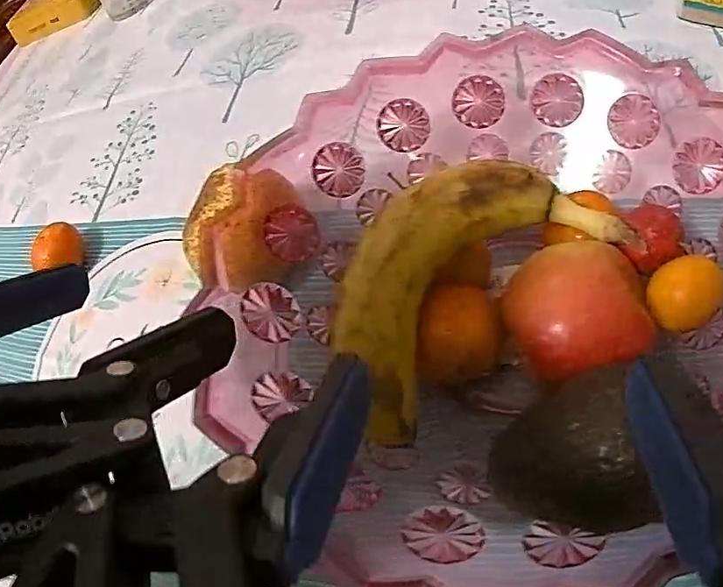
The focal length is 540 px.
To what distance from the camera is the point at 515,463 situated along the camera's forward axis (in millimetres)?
164

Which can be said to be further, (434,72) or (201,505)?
(434,72)

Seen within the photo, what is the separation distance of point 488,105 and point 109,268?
278 millimetres

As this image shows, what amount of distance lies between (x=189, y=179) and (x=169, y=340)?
10.39 inches

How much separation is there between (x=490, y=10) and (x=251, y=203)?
0.268m

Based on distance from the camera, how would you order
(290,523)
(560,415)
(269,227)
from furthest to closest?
(269,227) → (560,415) → (290,523)

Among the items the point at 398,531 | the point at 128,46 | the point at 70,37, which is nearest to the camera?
the point at 398,531

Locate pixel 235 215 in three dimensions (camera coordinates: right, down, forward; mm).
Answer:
(-60, -35, 246)

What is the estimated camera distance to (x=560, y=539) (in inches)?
6.44

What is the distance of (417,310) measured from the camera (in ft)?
0.680

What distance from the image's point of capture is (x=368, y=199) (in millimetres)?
278

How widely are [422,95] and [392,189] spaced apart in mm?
54

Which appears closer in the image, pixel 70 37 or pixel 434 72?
pixel 434 72

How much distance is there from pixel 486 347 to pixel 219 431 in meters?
0.111

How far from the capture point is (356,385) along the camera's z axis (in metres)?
0.110

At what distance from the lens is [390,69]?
0.268m

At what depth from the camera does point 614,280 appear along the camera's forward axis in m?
0.186

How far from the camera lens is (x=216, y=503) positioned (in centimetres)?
7.9

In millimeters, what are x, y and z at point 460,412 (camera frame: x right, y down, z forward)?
(43, 54, 236)

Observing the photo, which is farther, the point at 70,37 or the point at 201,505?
the point at 70,37

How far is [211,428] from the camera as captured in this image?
195 mm

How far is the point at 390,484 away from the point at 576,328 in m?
0.092

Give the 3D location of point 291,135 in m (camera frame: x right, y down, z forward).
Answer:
(-0.038, -0.079, 0.264)
